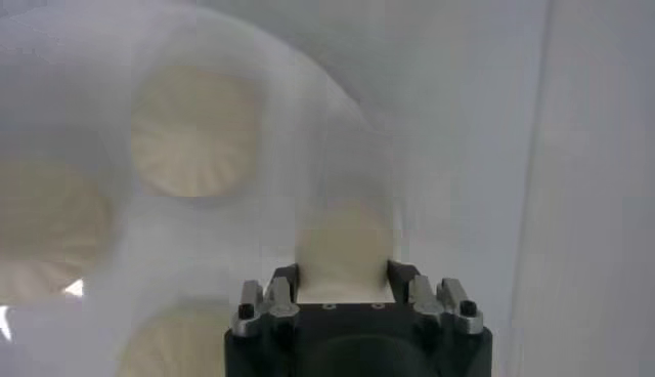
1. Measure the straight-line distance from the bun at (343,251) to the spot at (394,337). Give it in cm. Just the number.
9.2
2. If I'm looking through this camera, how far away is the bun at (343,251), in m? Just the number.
0.228
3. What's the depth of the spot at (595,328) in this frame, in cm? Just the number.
41.5
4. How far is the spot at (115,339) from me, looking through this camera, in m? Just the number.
0.213
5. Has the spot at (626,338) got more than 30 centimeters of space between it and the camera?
Yes
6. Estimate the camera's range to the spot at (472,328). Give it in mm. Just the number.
148
